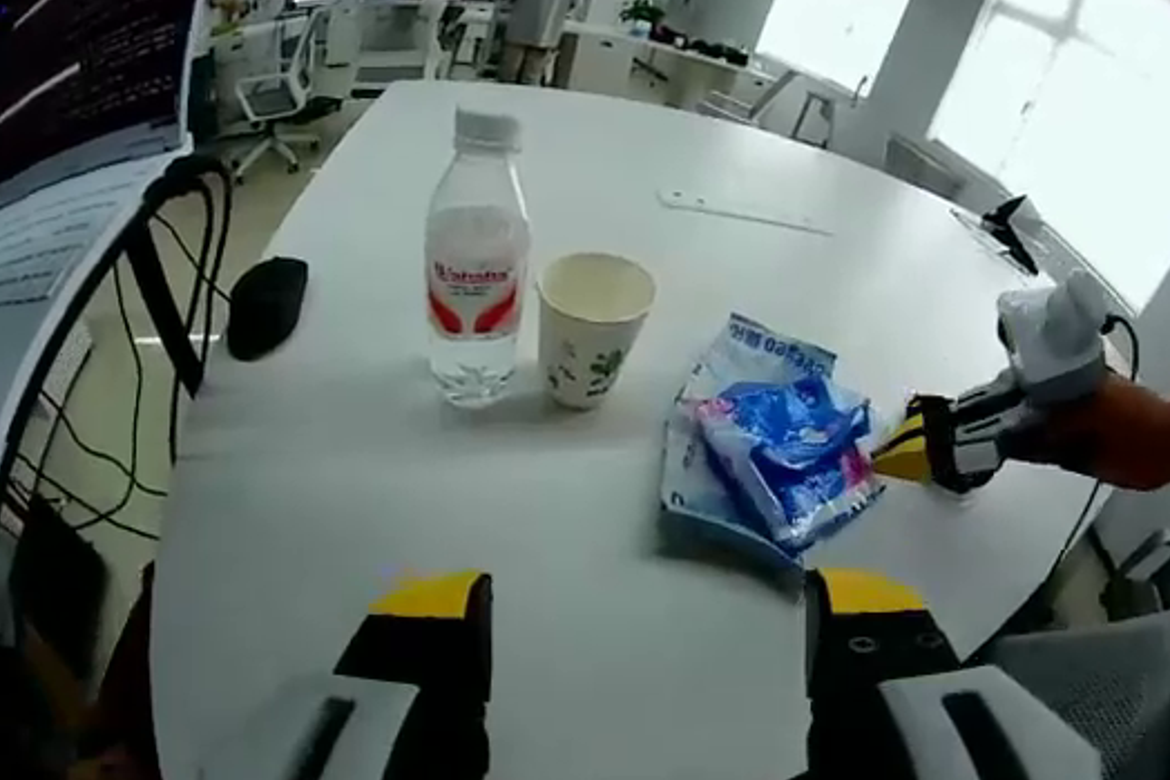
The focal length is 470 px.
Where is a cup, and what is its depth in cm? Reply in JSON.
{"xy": [599, 293], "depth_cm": 29.7}
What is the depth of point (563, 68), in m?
2.652
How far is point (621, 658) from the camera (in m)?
0.201
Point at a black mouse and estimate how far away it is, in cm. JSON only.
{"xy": [266, 298], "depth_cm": 25.6}
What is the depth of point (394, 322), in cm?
31.2
